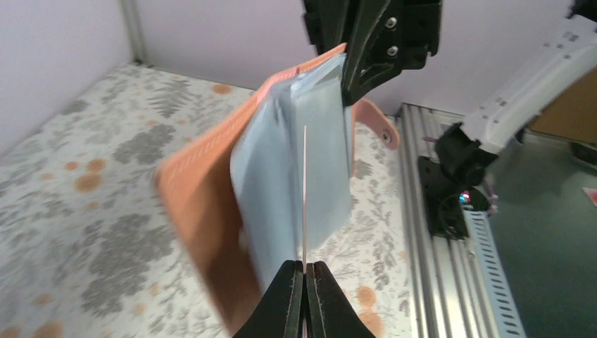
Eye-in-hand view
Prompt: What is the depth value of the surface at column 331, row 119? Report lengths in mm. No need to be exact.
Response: ~175 mm

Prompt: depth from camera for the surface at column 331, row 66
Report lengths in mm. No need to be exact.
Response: ~172 mm

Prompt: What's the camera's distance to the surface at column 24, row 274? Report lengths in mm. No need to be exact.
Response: ~395 mm

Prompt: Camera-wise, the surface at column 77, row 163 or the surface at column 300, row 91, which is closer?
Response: the surface at column 300, row 91

